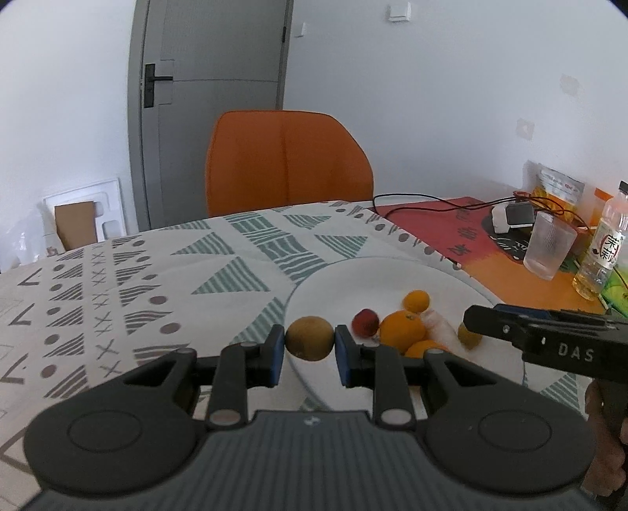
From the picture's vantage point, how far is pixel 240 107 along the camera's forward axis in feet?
4.641

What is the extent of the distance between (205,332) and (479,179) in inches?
33.23

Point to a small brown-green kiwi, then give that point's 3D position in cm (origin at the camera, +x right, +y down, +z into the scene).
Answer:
[309, 343], at (-0.1, 3.9, 13.7)

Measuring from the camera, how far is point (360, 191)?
78.3 centimetres

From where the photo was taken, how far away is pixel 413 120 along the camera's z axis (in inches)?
35.01

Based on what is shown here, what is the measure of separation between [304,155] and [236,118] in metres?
0.212

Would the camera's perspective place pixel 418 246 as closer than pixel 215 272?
No

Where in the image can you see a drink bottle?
(601, 252)

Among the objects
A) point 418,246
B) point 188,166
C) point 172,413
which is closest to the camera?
point 172,413

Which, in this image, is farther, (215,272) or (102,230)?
(102,230)

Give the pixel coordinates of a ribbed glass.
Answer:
(550,252)

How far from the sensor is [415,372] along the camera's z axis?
0.093m

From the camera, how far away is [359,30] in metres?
0.931

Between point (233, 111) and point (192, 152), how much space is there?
0.915m

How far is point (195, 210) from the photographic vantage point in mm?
1554

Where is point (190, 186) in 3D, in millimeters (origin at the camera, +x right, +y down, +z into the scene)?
(-670, -422, 1472)

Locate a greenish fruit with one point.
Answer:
[467,336]

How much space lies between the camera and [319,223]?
1.444 feet

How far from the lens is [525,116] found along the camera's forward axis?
0.560m

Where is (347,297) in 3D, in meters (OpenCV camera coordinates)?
(0.033, 0.032, 0.270)

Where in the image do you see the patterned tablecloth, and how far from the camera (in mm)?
(137, 283), 276 mm

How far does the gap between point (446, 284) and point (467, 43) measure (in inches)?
33.06

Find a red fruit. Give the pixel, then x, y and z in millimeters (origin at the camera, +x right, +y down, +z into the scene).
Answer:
(365, 322), at (45, 50, 238)
